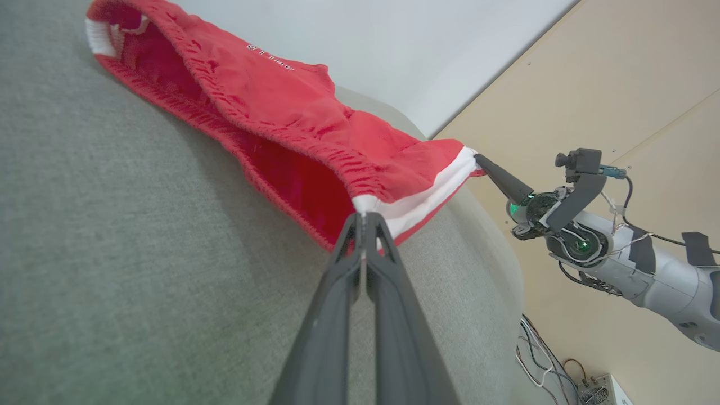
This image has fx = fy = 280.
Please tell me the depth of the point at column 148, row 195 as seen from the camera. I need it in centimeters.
It's 11.3 centimeters away.
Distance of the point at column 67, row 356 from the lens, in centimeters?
6.8 centimeters, roughly.
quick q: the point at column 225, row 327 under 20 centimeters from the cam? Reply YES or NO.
YES
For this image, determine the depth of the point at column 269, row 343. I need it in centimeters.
11.5 centimeters from the camera.
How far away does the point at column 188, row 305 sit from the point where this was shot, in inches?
Close to 3.9 inches.
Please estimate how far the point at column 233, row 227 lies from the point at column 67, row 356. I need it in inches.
Somewhere around 3.0 inches.
